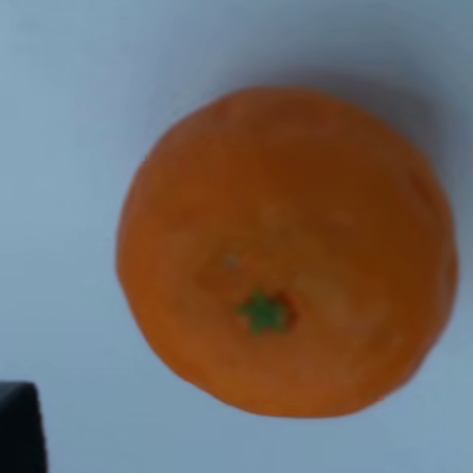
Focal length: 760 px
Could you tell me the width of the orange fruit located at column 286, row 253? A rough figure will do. Probably around 7 centimeters.
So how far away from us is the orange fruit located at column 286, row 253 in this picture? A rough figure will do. 15 centimeters from the camera.
